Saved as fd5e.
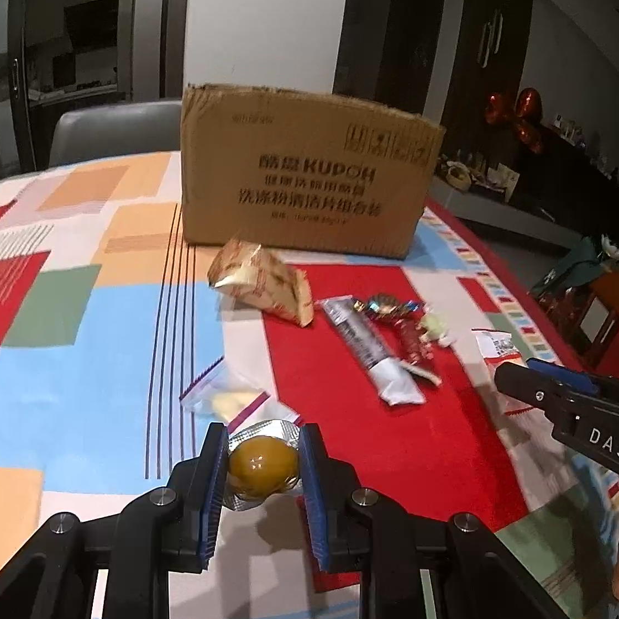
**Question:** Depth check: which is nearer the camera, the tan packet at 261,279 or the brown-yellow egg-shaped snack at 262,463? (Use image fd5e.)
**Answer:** The brown-yellow egg-shaped snack

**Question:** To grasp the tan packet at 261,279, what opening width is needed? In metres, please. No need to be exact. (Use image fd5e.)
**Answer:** 0.05 m

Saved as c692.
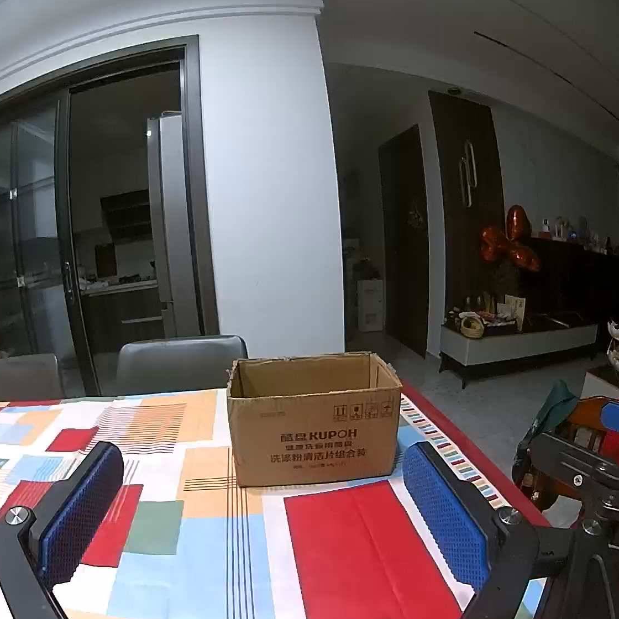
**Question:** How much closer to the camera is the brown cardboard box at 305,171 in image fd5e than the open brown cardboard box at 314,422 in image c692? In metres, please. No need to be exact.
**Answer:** 0.17 m

